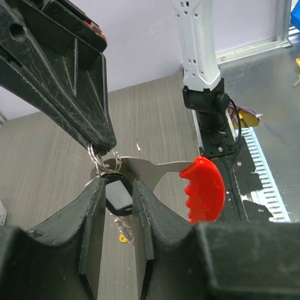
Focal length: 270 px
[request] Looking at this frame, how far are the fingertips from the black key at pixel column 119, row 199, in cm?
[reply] Around 2.5 cm.
